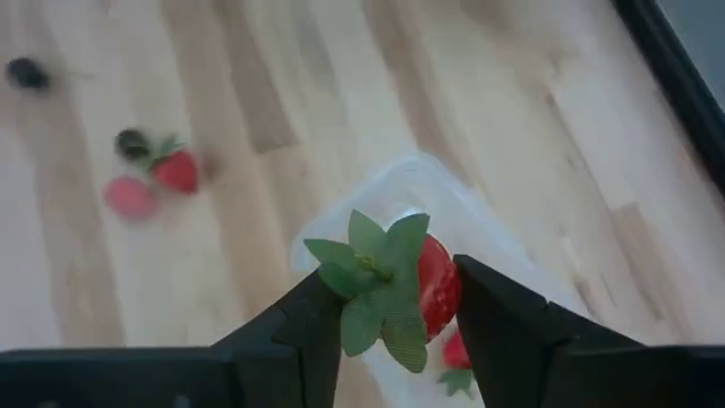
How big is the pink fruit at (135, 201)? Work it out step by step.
Actual size ≈ 4.5 cm
Edge pixels: (109, 183), (153, 213)
Size in the image = √((153 − 109)² + (213 − 183)²) = 53 px
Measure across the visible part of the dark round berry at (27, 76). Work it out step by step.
Actual size ≈ 2.4 cm
Edge pixels: (27, 58), (27, 87)
Size in the image = 87 − 58 = 29 px
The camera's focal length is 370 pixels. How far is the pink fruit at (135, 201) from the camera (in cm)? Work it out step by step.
Distance from the camera = focal length × actual size ÷ size in the image = 370 × 4.5 ÷ 53 = 31.4 cm
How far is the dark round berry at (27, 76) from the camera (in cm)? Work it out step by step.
Distance from the camera = focal length × actual size ÷ size in the image = 370 × 2.4 ÷ 29 = 30.6 cm
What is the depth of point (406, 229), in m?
0.094
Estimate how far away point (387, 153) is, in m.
0.309
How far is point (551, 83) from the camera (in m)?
0.327
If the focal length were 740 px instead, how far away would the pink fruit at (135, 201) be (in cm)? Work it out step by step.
Distance from the camera = focal length × actual size ÷ size in the image = 740 × 4.5 ÷ 53 = 62.8 cm
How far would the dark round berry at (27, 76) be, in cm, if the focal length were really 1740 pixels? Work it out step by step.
Distance from the camera = focal length × actual size ÷ size in the image = 1740 × 2.4 ÷ 29 = 144.0 cm
